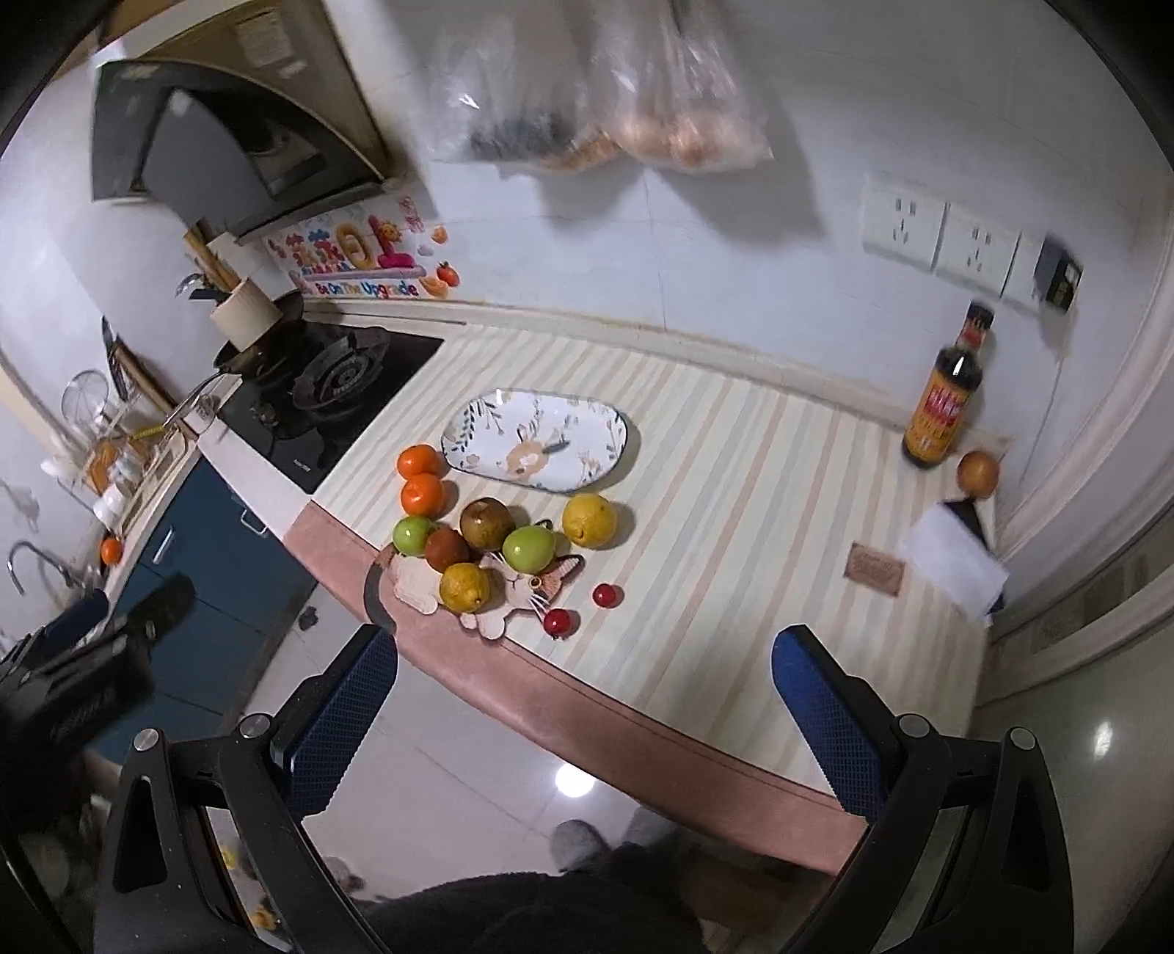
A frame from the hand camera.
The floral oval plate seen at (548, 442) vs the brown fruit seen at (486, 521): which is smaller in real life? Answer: the brown fruit
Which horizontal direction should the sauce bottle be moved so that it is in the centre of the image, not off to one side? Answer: left
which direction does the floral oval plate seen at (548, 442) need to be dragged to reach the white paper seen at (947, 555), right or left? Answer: right
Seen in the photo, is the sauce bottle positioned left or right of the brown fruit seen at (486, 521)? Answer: right
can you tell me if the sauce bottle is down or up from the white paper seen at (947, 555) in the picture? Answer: up
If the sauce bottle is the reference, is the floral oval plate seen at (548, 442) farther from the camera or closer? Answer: farther
